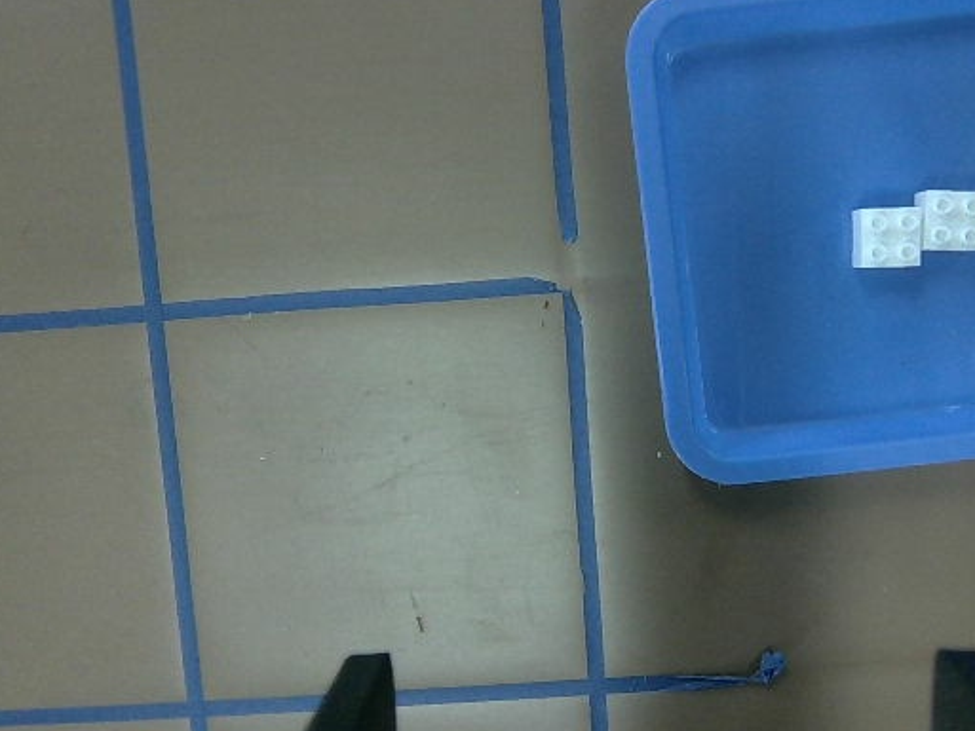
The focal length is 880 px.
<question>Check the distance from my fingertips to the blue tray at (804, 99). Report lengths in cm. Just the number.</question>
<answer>39.6</answer>
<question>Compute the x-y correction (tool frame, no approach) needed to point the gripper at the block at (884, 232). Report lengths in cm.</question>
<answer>right 13.9; up 8.2</answer>
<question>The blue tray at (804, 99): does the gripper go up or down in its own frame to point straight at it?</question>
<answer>up</answer>
